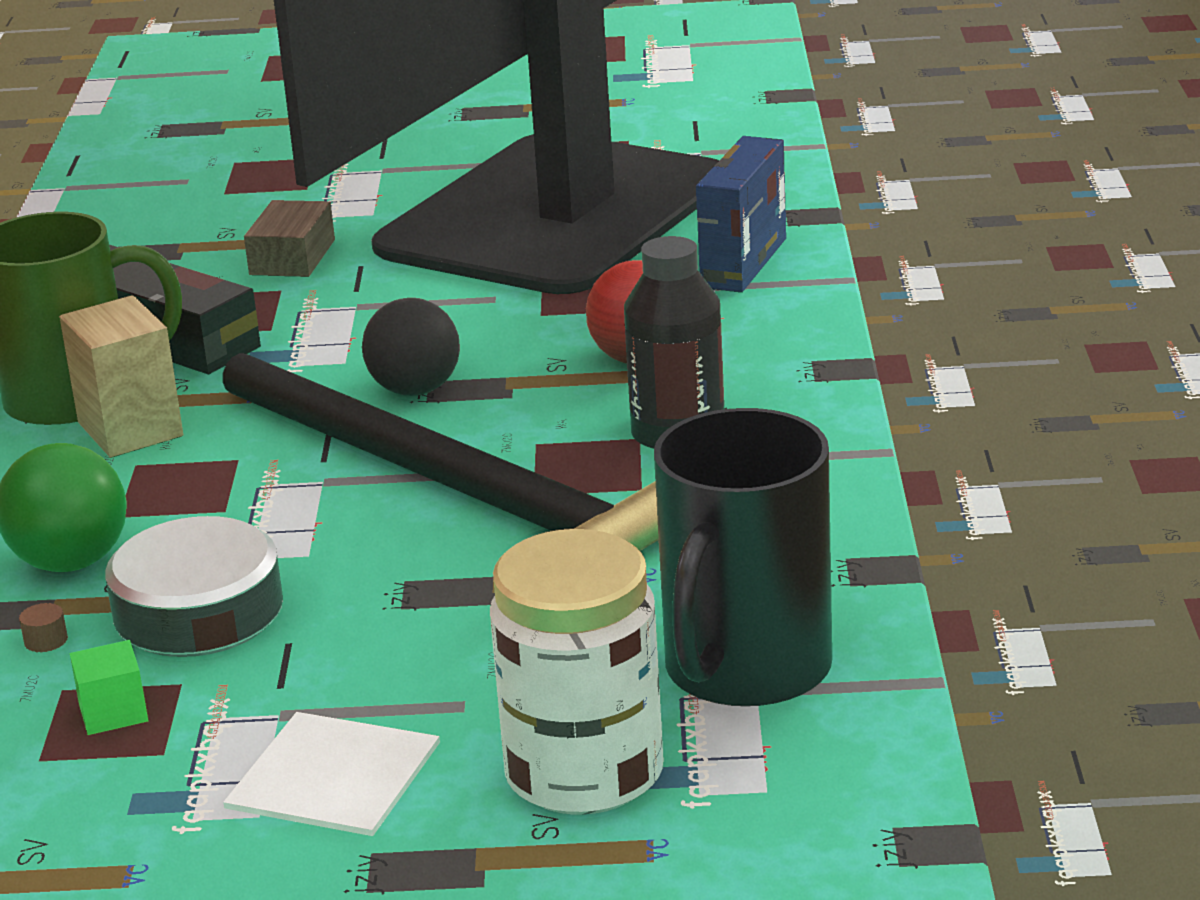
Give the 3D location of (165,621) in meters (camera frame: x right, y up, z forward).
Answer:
(-0.210, -0.083, 1.225)

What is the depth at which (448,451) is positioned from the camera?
1.358 metres

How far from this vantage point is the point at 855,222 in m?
3.189

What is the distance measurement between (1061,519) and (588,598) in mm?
1532

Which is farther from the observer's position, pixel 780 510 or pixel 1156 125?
pixel 1156 125

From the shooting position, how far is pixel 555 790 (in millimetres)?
1096

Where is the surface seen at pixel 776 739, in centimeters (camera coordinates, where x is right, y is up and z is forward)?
(8.0, -13.2, 114.9)

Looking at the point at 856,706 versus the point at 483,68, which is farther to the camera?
the point at 483,68

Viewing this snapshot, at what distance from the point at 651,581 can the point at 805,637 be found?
0.131 meters

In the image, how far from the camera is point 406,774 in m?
1.136

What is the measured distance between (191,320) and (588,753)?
52.0 cm

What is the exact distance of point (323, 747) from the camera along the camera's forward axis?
3.799 feet

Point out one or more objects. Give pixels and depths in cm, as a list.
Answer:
- ball (61, 507): 127.7 cm
- block (289, 238): 161.7 cm

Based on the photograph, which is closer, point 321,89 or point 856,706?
point 856,706

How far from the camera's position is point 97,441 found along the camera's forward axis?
1.438m

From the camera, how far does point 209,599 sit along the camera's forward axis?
1223 millimetres

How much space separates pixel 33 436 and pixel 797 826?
22.62 inches

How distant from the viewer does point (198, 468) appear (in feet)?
4.622
